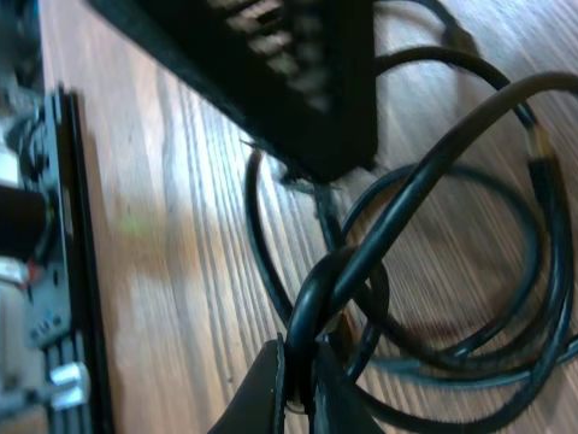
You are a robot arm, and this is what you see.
[request] I'd like the distance from the camera to pixel (417, 153).
[1] 0.106 m
[2] 0.197 m
[reply] 2
[request] I'd like to know which is nearer the camera: pixel (163, 81) or pixel (497, 357).
[1] pixel (163, 81)
[2] pixel (497, 357)
[reply] 2
[request] whats closer to the camera pixel (99, 265) or pixel (334, 22)
[1] pixel (334, 22)
[2] pixel (99, 265)
[reply] 1
[request] What's the depth of pixel (301, 147) in this frame?
[1] 0.170 m
[2] 0.078 m
[reply] 2
